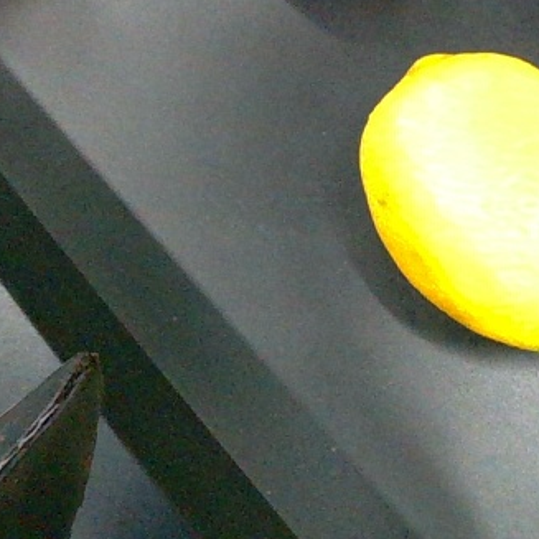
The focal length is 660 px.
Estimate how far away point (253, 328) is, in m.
0.208
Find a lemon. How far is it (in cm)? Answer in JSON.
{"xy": [492, 183], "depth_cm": 15.5}
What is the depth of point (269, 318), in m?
0.208
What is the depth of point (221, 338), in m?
0.208
